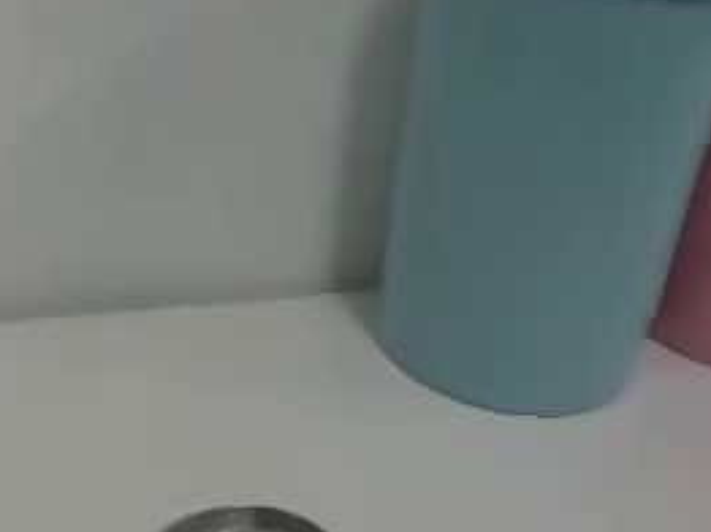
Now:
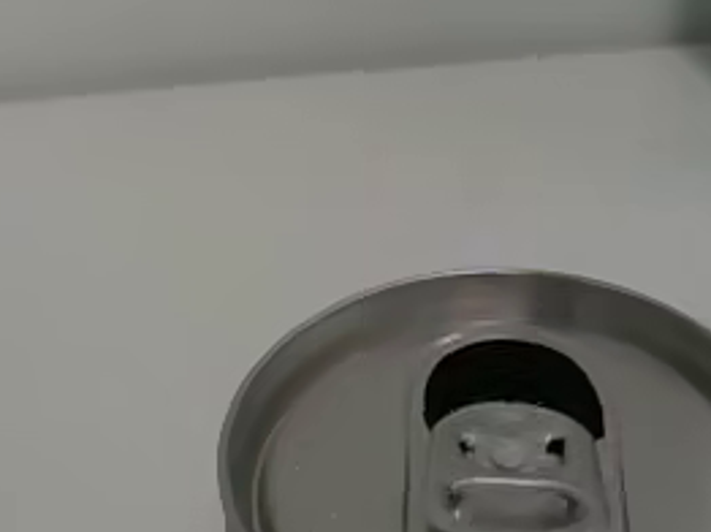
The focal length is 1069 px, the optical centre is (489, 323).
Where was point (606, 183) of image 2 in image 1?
[280, 402]
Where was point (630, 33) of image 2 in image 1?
[297, 284]
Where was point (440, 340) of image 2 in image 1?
out of view
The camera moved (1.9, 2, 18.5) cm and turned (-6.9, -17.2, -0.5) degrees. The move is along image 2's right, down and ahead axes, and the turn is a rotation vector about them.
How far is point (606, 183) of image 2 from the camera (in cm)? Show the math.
Match in image 1: (280, 402)
Lens distortion: small
Without the rotation = (280, 402) rotated by (6.9, 17.2, 0.5) degrees = (604, 272)
Shift in y = 272 - 183 = 89 px
Pixels from centre = 272 - 323 = -51 px
Depth = (focal length · move down - pixels from centre · move ahead) / shift = (1069 · 2 - (-51) · 18.5) / 89 = (2138 - (-943.5)) / 89 = 3081.5 / 89 = 34.6 cm
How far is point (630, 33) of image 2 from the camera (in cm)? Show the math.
Match in image 1: (297, 284)
Lens distortion: small
Without the rotation = (297, 284) rotated by (6.9, 17.2, 0.5) degrees = (622, 154)
Shift in y = 154 - 33 = 121 px
Pixels from centre = 154 - 323 = -169 px
Depth = (focal length · move down - pixels from centre · move ahead) / shift = (1069 · 2 - (-169) · 18.5) / 121 = (2138 - (-3126.5)) / 121 = 5264.5 / 121 = 43.5 cm
